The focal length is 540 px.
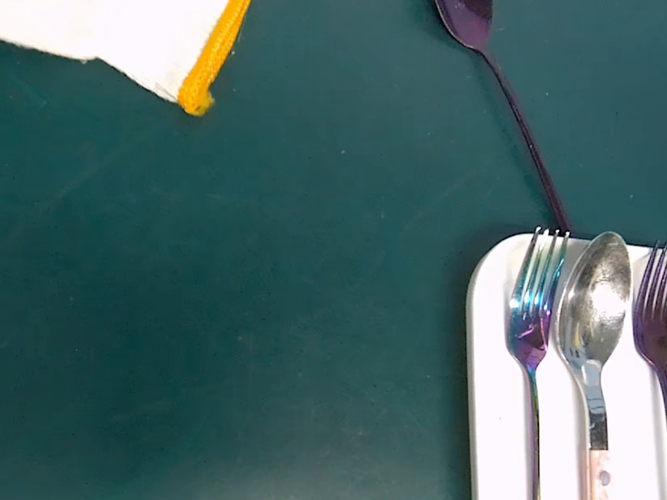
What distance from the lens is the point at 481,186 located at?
27.5 centimetres

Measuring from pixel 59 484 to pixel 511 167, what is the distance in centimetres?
24.2

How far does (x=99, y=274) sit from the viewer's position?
0.21 meters

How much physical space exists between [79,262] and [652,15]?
34.9 centimetres

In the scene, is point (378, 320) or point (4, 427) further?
point (378, 320)

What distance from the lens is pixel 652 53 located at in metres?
0.33

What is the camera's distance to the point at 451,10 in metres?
0.28

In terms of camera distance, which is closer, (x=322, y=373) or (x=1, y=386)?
(x=1, y=386)

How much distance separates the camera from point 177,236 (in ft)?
0.74

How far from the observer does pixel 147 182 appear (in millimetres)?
226

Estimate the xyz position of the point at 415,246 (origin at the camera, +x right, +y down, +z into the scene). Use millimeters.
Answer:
(38, 0, 256)

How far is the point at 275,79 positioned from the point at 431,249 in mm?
103

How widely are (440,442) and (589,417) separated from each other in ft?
0.25

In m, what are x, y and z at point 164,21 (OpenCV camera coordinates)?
(-0.071, -0.088, 0.233)

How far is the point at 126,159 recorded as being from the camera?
225 mm

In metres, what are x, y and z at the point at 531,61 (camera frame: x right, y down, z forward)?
(0.107, -0.094, 0.303)

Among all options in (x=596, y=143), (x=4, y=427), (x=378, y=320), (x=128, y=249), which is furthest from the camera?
(x=596, y=143)

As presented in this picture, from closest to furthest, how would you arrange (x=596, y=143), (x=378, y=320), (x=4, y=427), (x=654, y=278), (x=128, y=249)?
(x=4, y=427) → (x=128, y=249) → (x=378, y=320) → (x=654, y=278) → (x=596, y=143)

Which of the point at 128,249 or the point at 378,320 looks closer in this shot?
the point at 128,249

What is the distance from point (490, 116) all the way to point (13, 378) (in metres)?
0.24

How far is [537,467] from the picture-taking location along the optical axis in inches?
9.59

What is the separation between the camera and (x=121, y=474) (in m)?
0.20

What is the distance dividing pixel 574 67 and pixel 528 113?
0.149ft
